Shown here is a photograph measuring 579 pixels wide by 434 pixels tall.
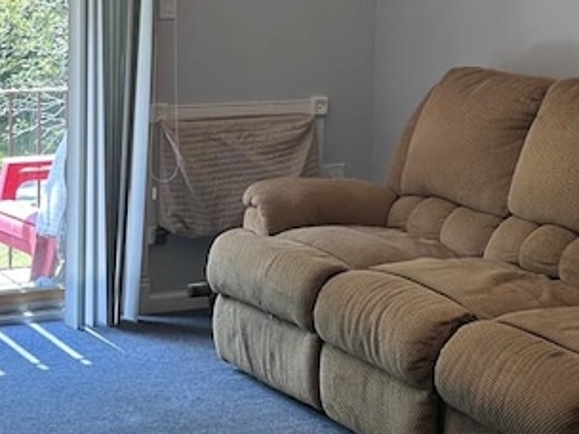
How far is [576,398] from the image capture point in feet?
9.77

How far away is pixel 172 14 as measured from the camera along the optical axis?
4957mm

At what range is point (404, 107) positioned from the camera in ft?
17.4

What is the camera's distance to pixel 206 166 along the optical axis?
5.08 meters

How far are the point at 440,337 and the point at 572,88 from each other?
101 centimetres

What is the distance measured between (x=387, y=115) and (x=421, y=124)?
0.85 metres

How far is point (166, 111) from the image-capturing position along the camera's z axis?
5.00 metres

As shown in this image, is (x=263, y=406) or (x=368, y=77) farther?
(x=368, y=77)

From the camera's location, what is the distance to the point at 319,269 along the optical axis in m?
3.93

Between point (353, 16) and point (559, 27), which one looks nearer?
point (559, 27)

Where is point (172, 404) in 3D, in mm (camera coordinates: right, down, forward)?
(-354, 564, 4102)

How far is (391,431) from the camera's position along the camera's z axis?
11.8 feet

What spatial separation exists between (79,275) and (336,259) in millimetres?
1250

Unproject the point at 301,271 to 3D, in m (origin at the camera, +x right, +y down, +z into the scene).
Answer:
(0.04, 0.16, 3.95)

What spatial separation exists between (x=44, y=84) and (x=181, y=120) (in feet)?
1.84

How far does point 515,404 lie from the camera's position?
122 inches

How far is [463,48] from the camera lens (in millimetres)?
4962

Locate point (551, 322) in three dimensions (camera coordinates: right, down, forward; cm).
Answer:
(64, 26, 336)

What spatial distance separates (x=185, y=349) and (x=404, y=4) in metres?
1.62

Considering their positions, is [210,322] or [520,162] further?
[210,322]

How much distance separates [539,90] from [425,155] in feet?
1.53
